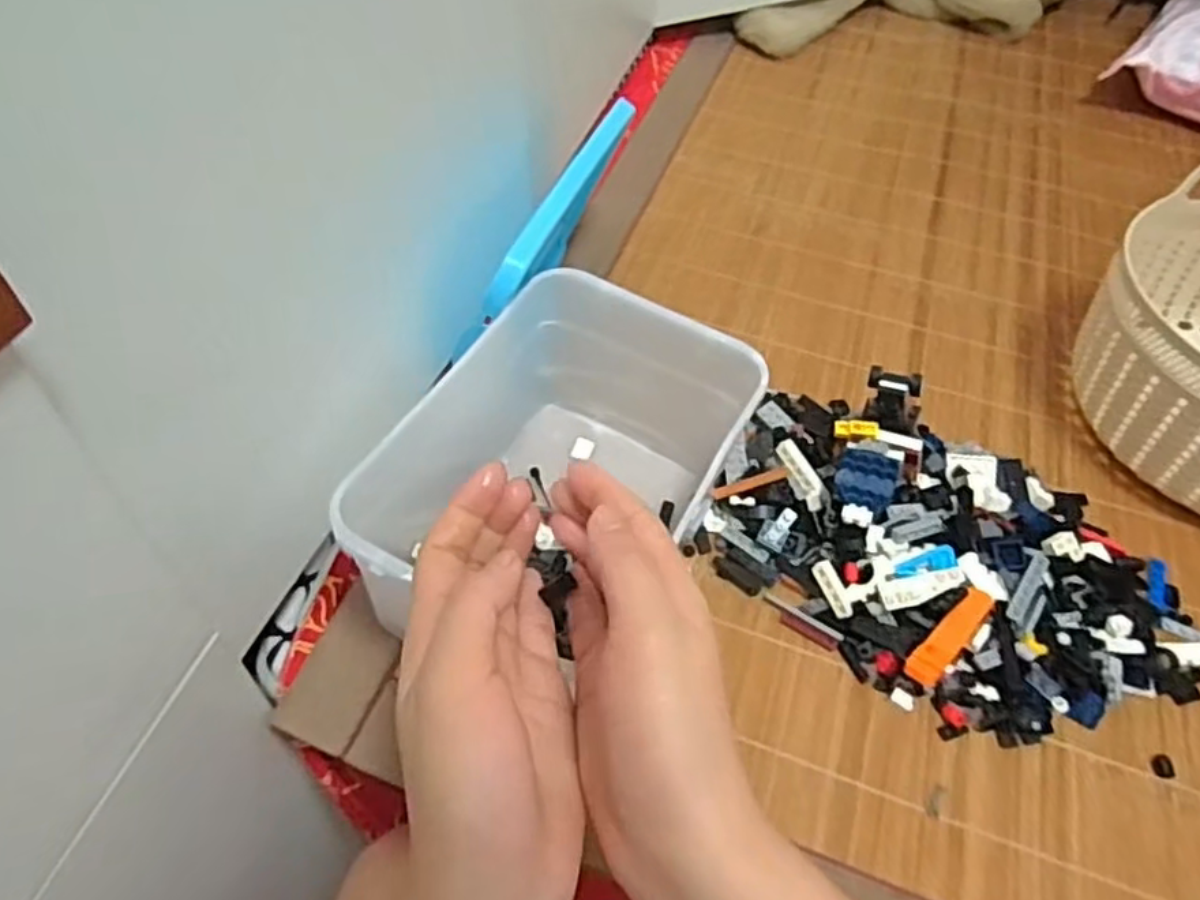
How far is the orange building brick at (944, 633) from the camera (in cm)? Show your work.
Edge pixels: (988, 593), (911, 682)
True size ~ 6.3 cm
Apparent size = sqrt((988 - 911)**2 + (682 - 593)**2) = 118 px
Focal length ~ 840 px
Distance from the camera = focal length * true size / apparent size = 840 * 6.3 / 118 = 44.8 cm
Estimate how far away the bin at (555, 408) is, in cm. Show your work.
Edge pixels: (694, 319), (395, 637)
True size ~ 24.1 cm
Apparent size = sqrt((694 - 395)**2 + (637 - 319)**2) = 436 px
Distance from the camera = focal length * true size / apparent size = 840 * 24.1 / 436 = 46.4 cm
